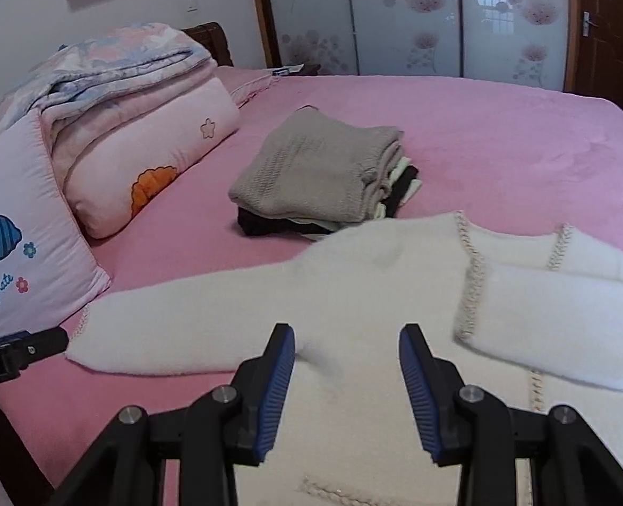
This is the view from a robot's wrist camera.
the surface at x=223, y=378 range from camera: 14 in
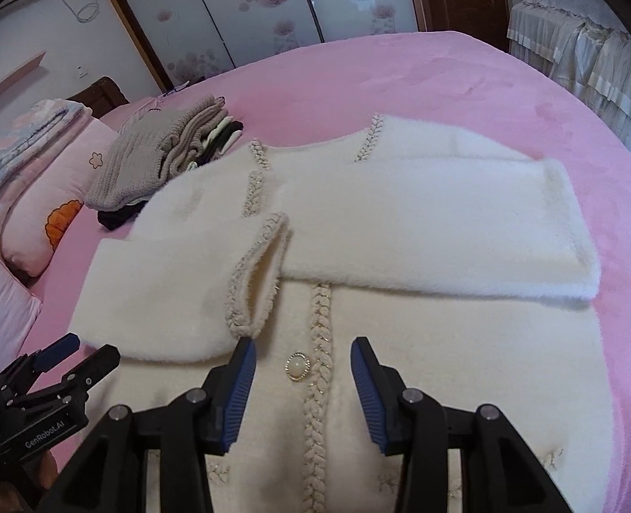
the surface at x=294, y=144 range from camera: 16 in
